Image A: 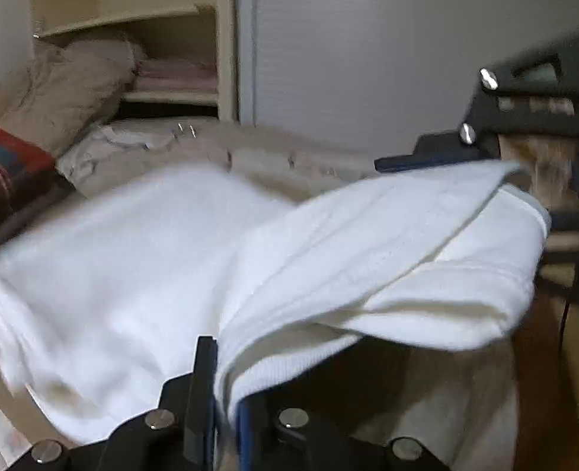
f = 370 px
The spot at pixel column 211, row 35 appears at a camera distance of 1063 mm.
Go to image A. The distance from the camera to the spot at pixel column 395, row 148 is 860 mm.
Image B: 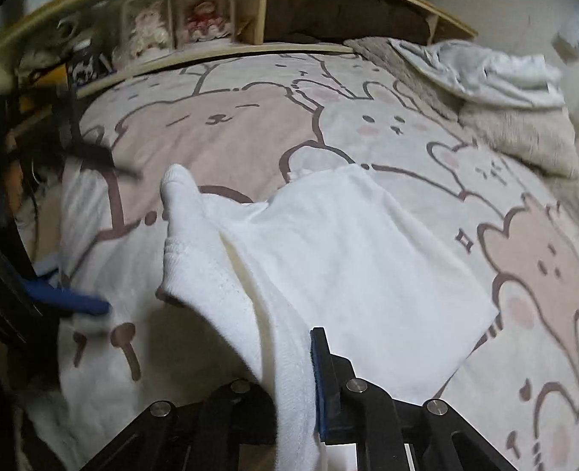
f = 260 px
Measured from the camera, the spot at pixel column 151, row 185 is 281 mm away.
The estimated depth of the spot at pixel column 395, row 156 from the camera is 415 mm.
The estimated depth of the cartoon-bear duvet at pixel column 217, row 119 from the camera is 390 mm.
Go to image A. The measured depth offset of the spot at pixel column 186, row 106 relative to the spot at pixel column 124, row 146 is 149 mm.
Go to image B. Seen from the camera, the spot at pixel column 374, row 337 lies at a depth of 170 mm.
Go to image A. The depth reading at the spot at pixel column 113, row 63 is 950 mm.
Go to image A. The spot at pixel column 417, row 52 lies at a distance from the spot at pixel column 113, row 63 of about 875 mm.
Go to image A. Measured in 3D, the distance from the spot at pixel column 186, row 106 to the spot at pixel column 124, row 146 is 247 mm.
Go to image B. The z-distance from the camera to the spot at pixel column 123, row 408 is 141 mm.
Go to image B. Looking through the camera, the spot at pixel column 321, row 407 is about 66 mm away.
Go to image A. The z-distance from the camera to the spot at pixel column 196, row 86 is 952 mm.
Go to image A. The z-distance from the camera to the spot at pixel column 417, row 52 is 724 mm.
